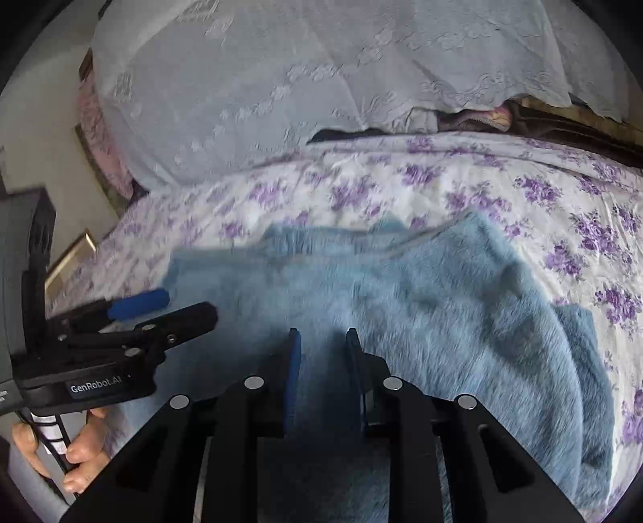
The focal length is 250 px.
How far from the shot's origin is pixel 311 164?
16.31 inches

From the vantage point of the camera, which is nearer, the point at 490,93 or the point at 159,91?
the point at 490,93

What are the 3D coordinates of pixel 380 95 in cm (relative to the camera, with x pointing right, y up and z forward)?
(11.6, 36.2, 39.7)

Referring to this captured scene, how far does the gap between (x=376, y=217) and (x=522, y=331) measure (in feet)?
0.675

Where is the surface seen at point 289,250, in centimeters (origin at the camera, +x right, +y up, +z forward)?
(-2.9, 2.1, 21.2)

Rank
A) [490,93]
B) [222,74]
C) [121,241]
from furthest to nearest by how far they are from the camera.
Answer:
[121,241]
[222,74]
[490,93]

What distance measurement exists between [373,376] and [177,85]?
83.6cm

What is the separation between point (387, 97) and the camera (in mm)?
392

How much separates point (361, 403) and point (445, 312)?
0.079m

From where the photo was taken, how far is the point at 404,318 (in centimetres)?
13.1

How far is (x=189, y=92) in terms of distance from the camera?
488mm

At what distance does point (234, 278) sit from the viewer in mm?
200

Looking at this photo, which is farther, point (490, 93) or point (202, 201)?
point (202, 201)

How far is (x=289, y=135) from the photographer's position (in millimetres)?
539

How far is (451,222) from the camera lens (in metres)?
0.163

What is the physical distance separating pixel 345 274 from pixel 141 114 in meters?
0.939

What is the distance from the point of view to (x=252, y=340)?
15.2cm

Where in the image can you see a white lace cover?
(280, 80)
